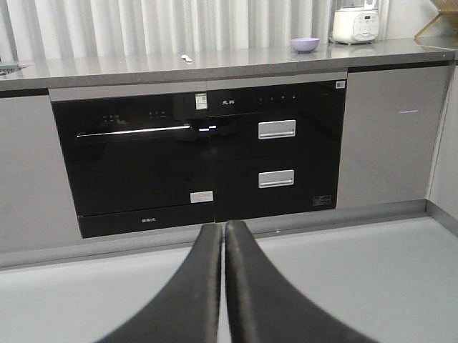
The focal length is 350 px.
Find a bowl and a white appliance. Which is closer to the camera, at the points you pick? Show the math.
Bowl: at (301, 44), depth ~ 158.4 cm
White appliance: at (355, 23), depth ~ 178.1 cm
Compare the depths: 158.4 < 178.1
Closer to the camera: bowl
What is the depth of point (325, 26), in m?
1.986
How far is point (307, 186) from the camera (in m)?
1.632
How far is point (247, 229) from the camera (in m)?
0.111
